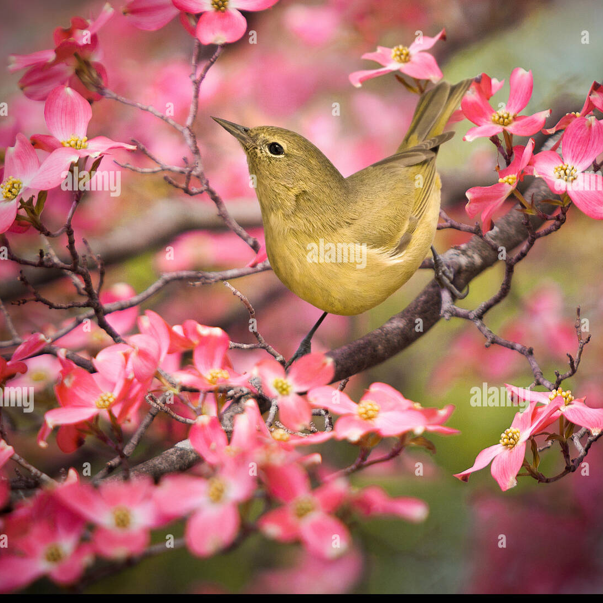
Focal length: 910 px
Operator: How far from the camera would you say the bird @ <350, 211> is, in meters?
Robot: 0.308 m
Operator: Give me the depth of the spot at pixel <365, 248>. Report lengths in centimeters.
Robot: 29.9 cm
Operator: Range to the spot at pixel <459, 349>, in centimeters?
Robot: 41.3 cm
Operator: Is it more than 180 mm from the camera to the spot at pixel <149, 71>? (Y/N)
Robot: Y
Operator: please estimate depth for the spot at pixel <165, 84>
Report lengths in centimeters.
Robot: 39.7 cm
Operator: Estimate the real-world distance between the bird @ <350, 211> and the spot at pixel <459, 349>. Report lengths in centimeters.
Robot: 12.9 cm
